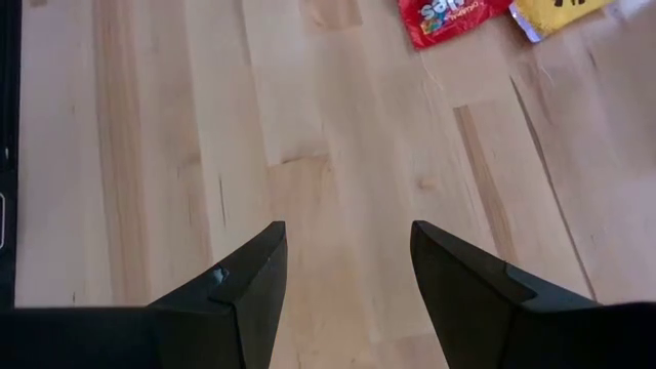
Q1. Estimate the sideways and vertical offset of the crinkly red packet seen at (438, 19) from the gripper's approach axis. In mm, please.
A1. It's 68 millimetres to the right and 81 millimetres up.

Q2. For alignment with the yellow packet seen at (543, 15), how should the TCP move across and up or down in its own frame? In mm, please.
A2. To line the gripper up with the yellow packet seen at (543, 15) in its own frame, it should move 137 millimetres to the right and 83 millimetres up.

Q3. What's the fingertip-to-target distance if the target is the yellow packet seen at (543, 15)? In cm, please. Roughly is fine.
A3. 22 centimetres from the fingertips.

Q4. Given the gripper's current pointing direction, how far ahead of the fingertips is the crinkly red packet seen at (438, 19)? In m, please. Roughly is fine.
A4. Something like 0.16 metres.

